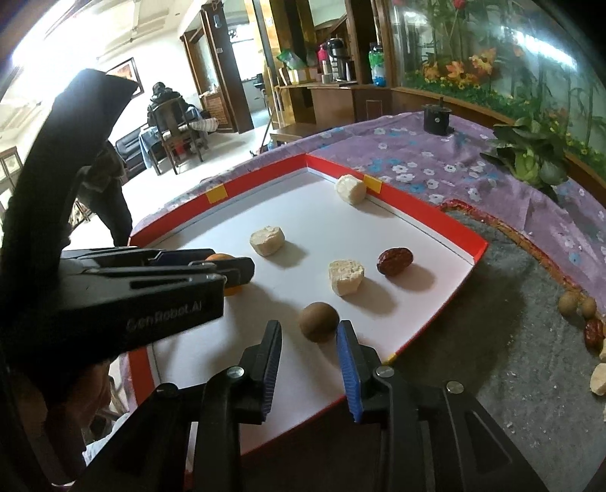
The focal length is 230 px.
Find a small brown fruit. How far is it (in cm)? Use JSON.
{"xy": [318, 322], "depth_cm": 13.0}
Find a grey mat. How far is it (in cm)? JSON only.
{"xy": [504, 303], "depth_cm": 13.8}
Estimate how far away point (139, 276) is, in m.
0.08
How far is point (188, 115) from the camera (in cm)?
235.6
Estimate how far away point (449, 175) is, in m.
0.27
